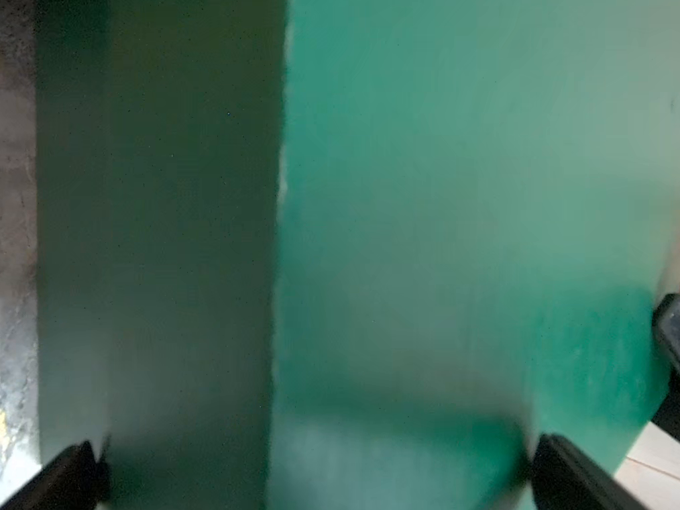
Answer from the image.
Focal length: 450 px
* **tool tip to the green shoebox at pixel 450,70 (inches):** 3.1
